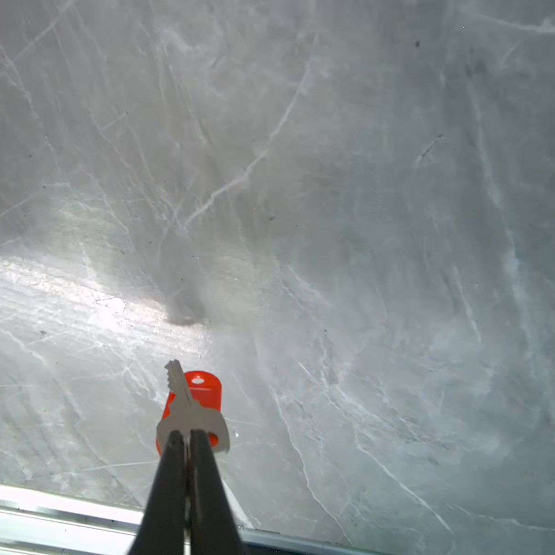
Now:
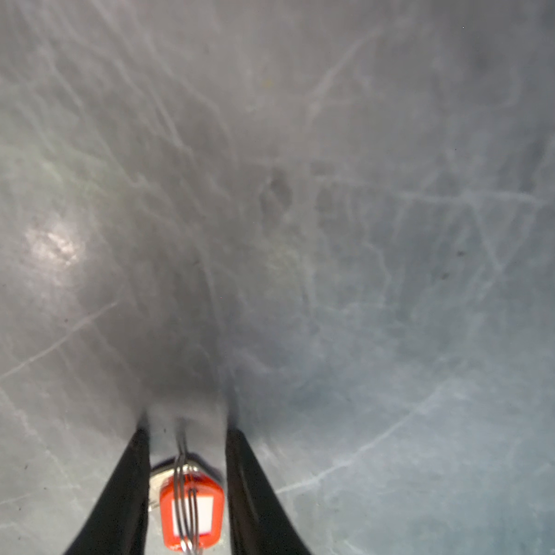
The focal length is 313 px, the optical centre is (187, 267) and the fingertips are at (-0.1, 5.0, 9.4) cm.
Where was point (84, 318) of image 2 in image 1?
[69, 1]
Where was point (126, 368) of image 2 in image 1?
[96, 45]
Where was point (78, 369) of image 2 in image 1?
[66, 48]
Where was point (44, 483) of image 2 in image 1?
[43, 180]
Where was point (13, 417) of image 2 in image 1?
[23, 99]
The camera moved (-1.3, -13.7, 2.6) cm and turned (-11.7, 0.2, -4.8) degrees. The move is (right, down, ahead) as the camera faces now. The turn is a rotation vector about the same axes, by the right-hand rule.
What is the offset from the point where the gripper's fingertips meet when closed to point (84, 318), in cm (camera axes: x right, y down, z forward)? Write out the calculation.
Match in image 1: (69, 1)
Lens distortion: small
With the camera's turn undone = (69, 1) rotated by (11.7, -0.2, 4.8) degrees = (70, -148)
Parallax in y = -148 - 318 = -466 px
Pixels from centre = -148 - 267 = -415 px
Depth = (focal length * move down - pixels from centre * move ahead) / parallax = (313 * (-13.7) - (-415) * 2.6) / (-466) = (-4288.1 - (-1079)) / (-466) = -3209.1 / (-466) = 6.9 cm
Right of the camera = (x - centre x) * depth / focal length = (84 - 187) * 6.9 / 313 = -2.3 cm
Down from the camera = (y - centre y) * depth / focal length = (318 - 267) * 6.9 / 313 = 1.1 cm
Offset = (right, down, depth) - fingertips = (-2.3, 1.1, 6.9) - (-0.1, 5.0, 9.4) = (-2.2, -3.9, -2.5) cm
Is that point where the fingertips would close? no
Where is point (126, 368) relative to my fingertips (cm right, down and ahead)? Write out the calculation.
Match in image 1: (96, 45)
Lens distortion: small
With the camera's turn undone = (96, 45) rotated by (11.7, -0.2, 4.8) degrees = (102, -79)
Parallax in y = -79 - 368 = -447 px
Pixels from centre = -79 - 267 = -346 px
Depth = (focal length * move down - pixels from centre * move ahead) / parallax = (313 * (-13.7) - (-346) * 2.6) / (-447) = (-4288.1 - (-899.6)) / (-447) = -3388.5 / (-447) = 7.6 cm
Right of the camera = (x - centre x) * depth / focal length = (126 - 187) * 7.6 / 313 = -1.5 cm
Down from the camera = (y - centre y) * depth / focal length = (368 - 267) * 7.6 / 313 = 2.5 cm
Offset = (right, down, depth) - fingertips = (-1.5, 2.5, 7.6) - (-0.1, 5.0, 9.4) = (-1.4, -2.5, -1.8) cm
Is that point where the fingertips would close? no
